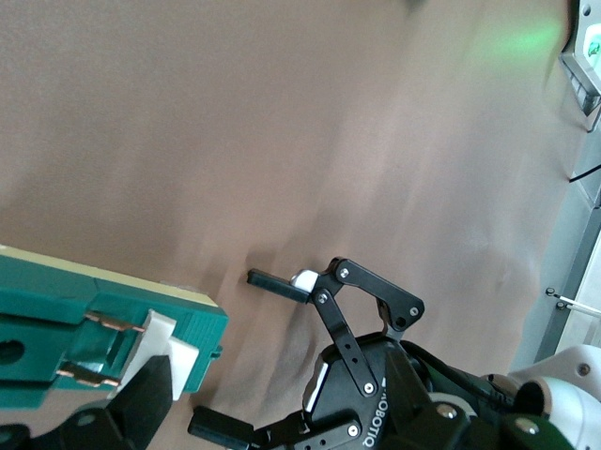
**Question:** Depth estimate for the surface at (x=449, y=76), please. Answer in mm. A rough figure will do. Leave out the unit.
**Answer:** 311

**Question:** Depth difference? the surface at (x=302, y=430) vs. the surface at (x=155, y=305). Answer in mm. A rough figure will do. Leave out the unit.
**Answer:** 47

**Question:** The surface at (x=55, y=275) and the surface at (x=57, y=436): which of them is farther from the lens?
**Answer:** surface at (x=55, y=275)

